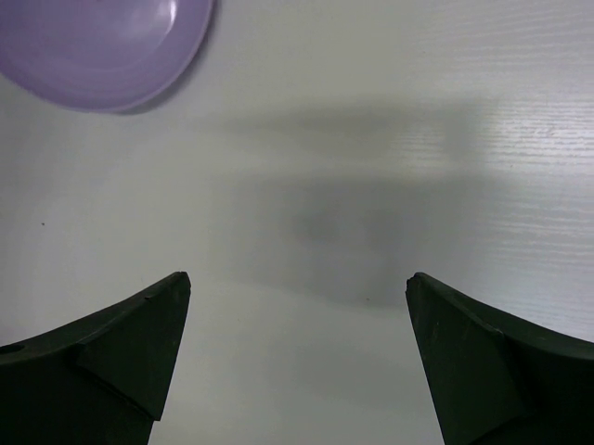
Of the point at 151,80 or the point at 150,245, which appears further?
the point at 150,245

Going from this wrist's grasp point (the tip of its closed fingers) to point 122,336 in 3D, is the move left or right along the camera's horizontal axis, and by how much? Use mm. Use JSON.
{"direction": "left", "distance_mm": 44}

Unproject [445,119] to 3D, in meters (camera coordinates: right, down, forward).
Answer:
(0.086, -0.065, 0.220)

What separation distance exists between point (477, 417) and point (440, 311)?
0.103 feet

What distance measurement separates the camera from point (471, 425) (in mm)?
94

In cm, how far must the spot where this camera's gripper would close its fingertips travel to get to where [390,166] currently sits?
12.4

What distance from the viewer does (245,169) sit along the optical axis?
28.0 centimetres

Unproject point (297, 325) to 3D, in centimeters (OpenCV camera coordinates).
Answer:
(-0.5, 7.9, 29.3)

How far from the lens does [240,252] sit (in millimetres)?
298

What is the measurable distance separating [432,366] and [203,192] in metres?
0.230

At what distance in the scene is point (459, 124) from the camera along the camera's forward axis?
0.218 meters

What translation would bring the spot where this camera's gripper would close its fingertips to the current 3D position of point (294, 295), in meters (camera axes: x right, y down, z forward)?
(-0.004, 0.032, 0.139)

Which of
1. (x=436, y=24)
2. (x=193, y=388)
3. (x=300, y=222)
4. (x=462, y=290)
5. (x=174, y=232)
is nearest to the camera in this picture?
(x=436, y=24)

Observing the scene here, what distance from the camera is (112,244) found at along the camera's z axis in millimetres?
355

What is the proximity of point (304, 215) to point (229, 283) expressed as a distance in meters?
0.094

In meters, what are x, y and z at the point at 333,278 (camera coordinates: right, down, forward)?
(0.022, 0.038, 0.271)

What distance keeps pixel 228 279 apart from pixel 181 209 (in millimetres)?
73

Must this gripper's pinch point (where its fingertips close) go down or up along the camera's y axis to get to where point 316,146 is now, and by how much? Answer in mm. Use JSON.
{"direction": "up", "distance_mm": 77}

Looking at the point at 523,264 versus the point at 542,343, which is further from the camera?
the point at 523,264

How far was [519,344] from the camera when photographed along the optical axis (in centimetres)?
7.5

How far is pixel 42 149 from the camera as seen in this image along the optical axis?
366 mm

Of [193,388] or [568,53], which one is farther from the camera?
[193,388]

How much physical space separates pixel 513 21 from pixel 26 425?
25.7 cm

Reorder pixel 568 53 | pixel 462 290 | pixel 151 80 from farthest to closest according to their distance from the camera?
pixel 151 80
pixel 462 290
pixel 568 53

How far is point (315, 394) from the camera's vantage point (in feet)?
0.988

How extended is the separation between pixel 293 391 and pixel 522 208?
0.225m

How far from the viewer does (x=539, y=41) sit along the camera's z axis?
19.4cm
